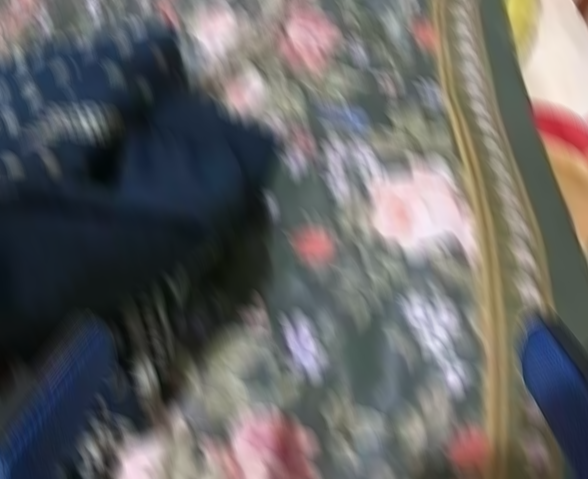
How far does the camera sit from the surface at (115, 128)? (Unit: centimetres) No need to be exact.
23 centimetres.

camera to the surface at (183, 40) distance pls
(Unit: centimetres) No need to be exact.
34 centimetres.

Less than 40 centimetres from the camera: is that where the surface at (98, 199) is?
Yes.

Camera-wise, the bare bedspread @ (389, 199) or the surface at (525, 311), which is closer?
The surface at (525, 311).

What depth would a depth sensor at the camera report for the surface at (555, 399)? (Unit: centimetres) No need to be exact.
9 centimetres.

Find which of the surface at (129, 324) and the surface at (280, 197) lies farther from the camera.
The surface at (280, 197).

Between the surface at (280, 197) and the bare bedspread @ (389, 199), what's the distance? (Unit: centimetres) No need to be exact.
6 centimetres.

